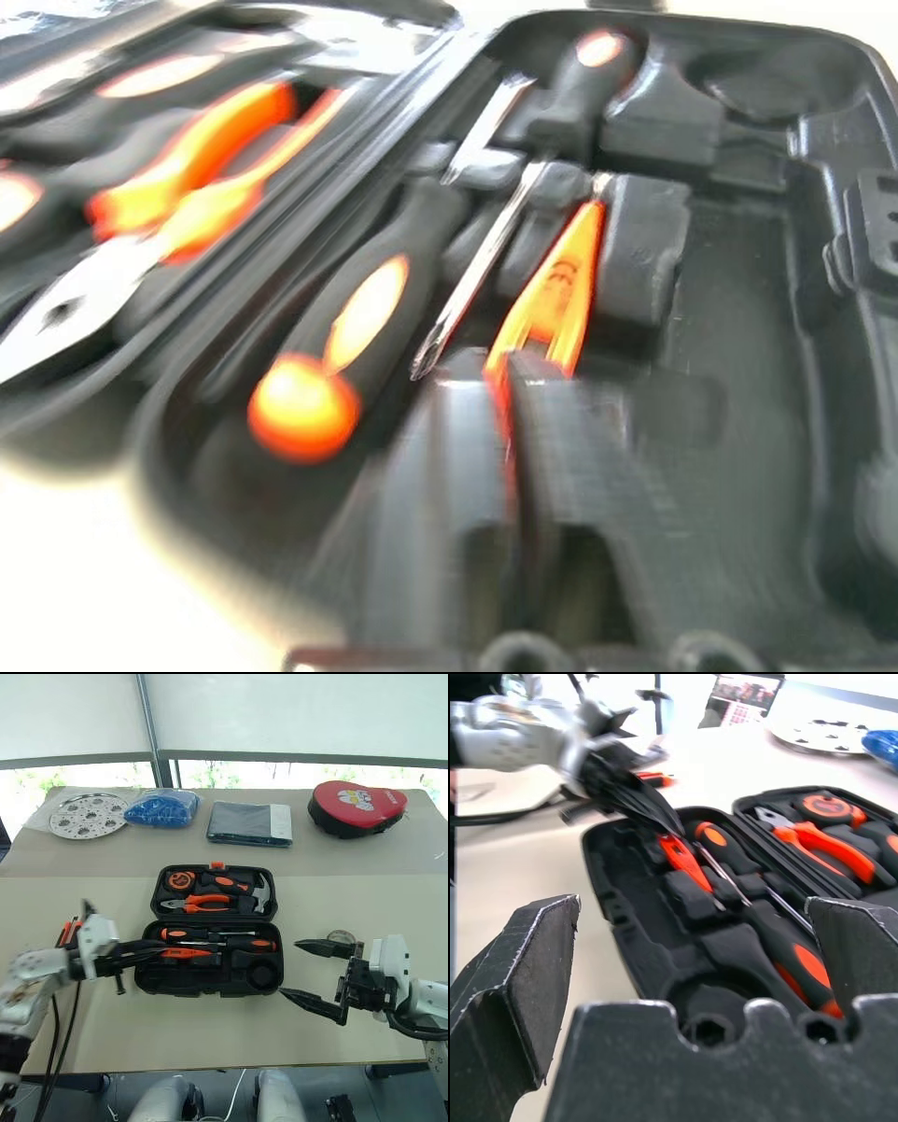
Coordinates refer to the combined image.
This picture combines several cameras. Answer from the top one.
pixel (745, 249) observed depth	16 centimetres.
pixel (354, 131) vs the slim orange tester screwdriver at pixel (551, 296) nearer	The slim orange tester screwdriver at pixel (551, 296).
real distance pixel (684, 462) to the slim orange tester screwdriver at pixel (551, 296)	5 centimetres.
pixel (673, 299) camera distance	15 centimetres.
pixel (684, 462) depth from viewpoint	12 centimetres.
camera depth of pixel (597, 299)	14 centimetres.
